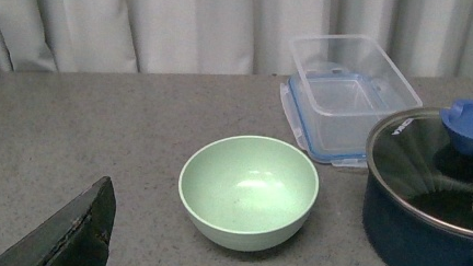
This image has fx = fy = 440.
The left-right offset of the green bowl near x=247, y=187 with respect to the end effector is 0.01 m to the left.
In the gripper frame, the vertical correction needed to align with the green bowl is 0.27 m down.
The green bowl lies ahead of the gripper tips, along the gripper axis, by 0.29 m.
